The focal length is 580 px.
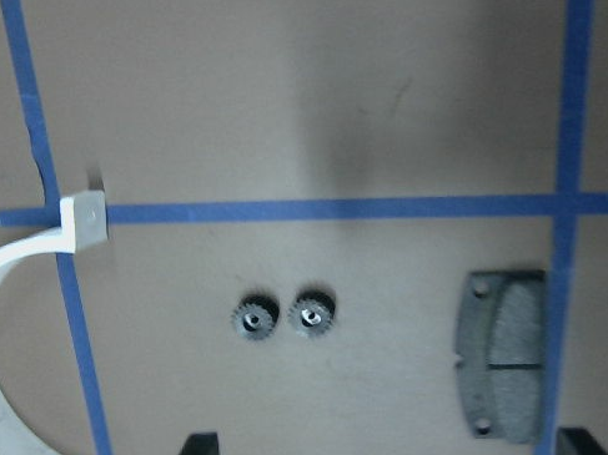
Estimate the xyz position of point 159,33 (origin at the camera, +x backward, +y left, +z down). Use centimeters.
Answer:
(-25.8, 6.3, -8.5)

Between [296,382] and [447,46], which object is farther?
[296,382]

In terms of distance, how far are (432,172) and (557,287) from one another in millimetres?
78

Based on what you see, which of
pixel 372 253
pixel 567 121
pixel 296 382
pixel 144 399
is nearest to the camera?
pixel 567 121

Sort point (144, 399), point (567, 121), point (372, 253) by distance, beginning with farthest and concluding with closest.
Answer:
point (144, 399) → point (372, 253) → point (567, 121)

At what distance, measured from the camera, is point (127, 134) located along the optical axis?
0.902 ft

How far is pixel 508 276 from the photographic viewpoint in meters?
0.255

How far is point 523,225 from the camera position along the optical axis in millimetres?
251

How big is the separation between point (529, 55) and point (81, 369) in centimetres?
27.3

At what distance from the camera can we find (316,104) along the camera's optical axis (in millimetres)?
253

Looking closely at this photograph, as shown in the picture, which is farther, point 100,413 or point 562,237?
point 100,413

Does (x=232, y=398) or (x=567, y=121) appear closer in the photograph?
(x=567, y=121)

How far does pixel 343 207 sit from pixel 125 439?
0.615ft

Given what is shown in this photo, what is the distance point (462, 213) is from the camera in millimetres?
254

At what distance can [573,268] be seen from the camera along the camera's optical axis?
252 millimetres

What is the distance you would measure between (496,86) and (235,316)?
0.531 ft

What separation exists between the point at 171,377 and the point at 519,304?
18.2 cm

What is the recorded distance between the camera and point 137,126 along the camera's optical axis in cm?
27.3

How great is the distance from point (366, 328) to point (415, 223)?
5.9 centimetres

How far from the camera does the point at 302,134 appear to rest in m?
0.259

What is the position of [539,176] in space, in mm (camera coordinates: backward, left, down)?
(-243, -101, -22)

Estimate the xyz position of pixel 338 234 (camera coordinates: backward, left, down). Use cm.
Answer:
(-26.9, -1.6, 0.4)

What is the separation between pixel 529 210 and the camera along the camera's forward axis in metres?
0.248
